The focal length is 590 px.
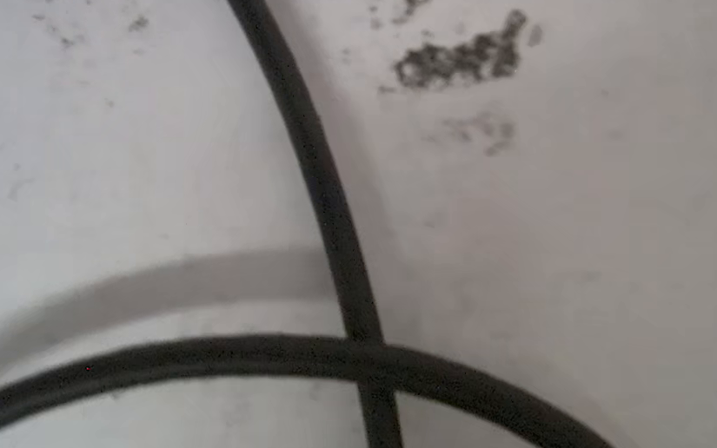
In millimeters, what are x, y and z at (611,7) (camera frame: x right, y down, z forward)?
(47, -36, 111)

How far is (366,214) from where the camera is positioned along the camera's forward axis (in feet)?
0.358

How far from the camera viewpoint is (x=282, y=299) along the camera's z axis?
10.8 cm

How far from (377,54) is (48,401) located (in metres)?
0.084

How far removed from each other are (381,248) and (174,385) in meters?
0.045

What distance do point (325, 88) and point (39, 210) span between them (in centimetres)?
5.8

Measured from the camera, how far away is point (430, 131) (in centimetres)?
11.1

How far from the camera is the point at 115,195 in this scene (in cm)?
11.6

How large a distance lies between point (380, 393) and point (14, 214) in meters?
0.077

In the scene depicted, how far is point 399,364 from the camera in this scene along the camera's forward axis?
98mm

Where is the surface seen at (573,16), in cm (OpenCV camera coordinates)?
(4.0, -3.5, 11.2)

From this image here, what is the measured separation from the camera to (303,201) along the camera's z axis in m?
0.111

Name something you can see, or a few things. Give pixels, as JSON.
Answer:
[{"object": "looping black cable", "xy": [295, 79]}]

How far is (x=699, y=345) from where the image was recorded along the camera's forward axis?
9.7cm

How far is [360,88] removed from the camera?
114 millimetres
